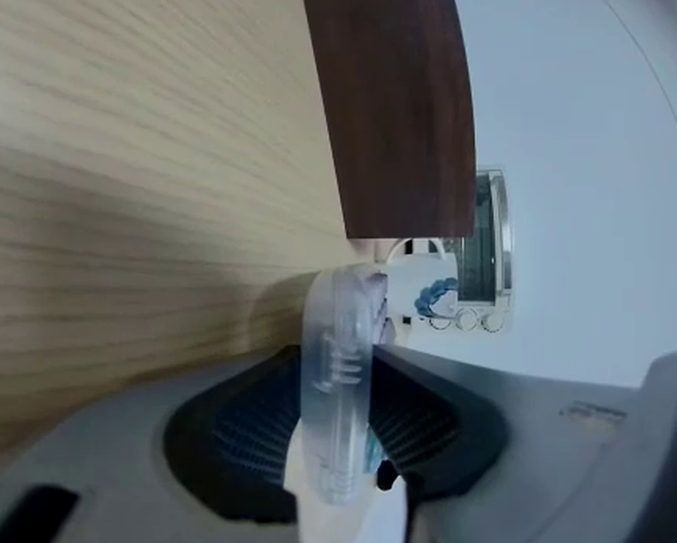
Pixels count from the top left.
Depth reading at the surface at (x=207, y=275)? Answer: 7.7 cm
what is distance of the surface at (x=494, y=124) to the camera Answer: 69.1 cm
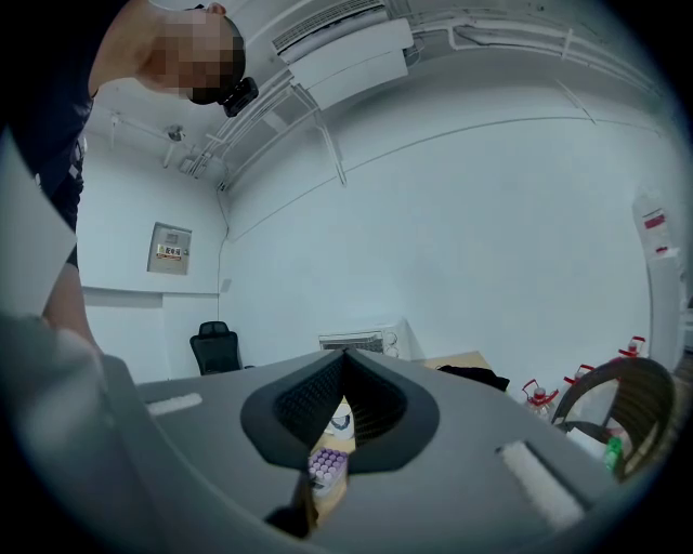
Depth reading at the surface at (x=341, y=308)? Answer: 108.4 cm
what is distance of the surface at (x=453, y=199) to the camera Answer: 84.8 cm
